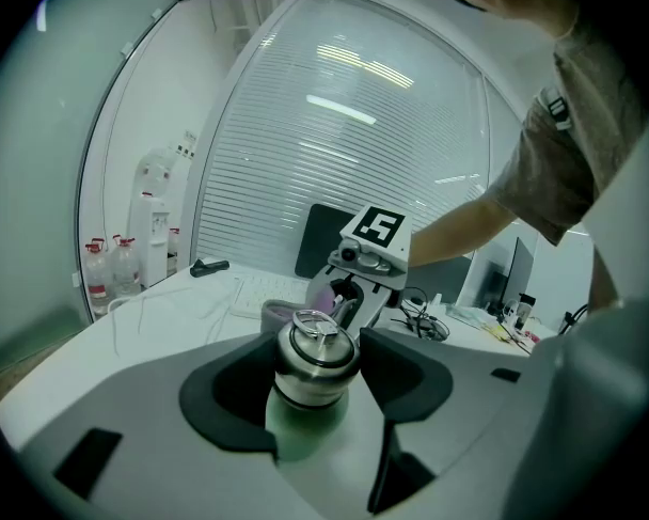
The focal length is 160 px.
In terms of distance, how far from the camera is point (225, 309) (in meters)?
0.278

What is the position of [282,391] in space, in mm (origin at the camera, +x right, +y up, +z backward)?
(-24, -79, -80)

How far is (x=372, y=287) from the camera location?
189 millimetres

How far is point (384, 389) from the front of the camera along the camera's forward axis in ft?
0.218

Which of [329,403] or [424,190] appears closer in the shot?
[329,403]

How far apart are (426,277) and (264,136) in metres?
0.818

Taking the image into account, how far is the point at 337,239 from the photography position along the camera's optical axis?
51.3 cm

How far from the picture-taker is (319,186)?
509 millimetres

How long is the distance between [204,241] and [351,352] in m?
0.610

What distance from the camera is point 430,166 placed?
555mm

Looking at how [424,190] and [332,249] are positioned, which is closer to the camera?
[332,249]

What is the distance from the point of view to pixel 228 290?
34.0cm

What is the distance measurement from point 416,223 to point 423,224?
0.117ft

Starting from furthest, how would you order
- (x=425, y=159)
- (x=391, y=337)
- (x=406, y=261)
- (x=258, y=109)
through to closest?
(x=425, y=159), (x=258, y=109), (x=406, y=261), (x=391, y=337)

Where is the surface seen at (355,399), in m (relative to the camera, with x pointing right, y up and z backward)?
(0.042, -0.182, -0.171)

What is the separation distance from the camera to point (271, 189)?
1.593ft

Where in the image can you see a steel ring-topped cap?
(316, 347)

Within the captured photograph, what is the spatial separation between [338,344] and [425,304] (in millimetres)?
708
